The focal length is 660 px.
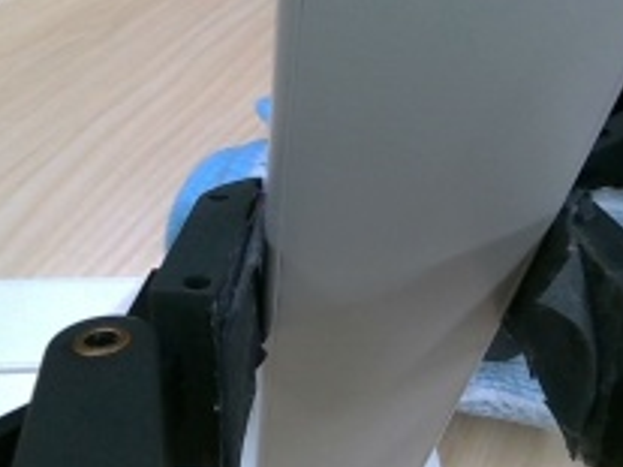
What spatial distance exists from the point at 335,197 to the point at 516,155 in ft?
0.08

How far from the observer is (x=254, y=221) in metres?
0.10

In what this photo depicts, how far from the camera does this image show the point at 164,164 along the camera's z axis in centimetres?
31.3

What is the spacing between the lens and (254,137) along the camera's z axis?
1.081 feet

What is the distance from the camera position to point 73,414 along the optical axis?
0.198 feet

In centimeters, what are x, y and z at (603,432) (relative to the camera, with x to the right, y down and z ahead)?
(3.5, 2.4, 7.8)

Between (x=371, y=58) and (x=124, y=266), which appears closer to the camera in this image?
(x=371, y=58)

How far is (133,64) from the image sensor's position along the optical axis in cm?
35.8

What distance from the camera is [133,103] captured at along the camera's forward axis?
338mm

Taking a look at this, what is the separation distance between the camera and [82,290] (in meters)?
0.26

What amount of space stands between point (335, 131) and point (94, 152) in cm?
26.2

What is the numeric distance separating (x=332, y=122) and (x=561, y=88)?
1.05 inches

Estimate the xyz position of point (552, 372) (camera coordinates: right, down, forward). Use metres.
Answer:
(0.032, 0.019, 0.087)

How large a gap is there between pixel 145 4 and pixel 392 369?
0.34 metres

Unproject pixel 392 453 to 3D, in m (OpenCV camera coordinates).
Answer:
(0.020, 0.053, 0.159)

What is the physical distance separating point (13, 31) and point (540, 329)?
0.36 m

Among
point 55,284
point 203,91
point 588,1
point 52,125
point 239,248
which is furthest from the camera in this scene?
point 203,91

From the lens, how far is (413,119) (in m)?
0.08

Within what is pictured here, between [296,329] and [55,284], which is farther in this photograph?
[55,284]

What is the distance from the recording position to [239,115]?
0.34 metres

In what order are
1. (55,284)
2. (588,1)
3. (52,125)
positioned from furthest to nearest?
(52,125) > (55,284) > (588,1)

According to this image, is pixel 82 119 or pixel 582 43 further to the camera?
pixel 82 119
